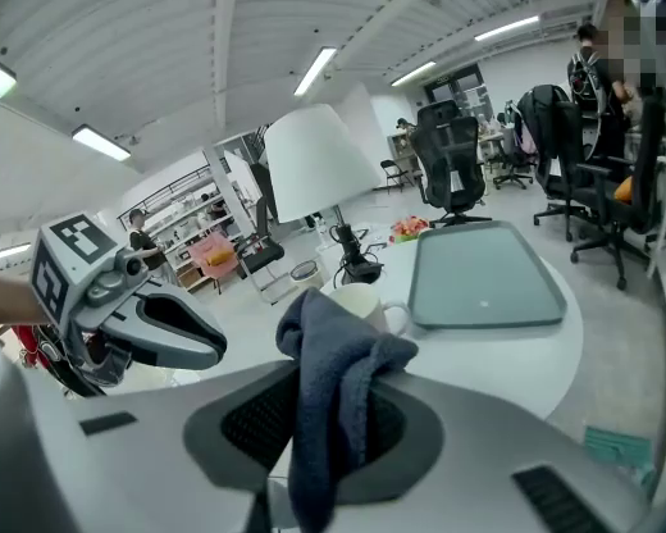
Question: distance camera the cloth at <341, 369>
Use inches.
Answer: It's roughly 3.1 inches from the lens.

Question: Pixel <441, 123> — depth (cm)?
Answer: The depth is 107.5 centimetres.

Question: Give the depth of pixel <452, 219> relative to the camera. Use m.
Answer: Roughly 1.637 metres.

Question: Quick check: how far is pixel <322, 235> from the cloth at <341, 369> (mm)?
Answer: About 1318 millimetres.

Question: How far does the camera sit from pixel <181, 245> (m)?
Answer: Its depth is about 3.018 metres.

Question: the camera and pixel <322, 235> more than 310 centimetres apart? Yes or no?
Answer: no

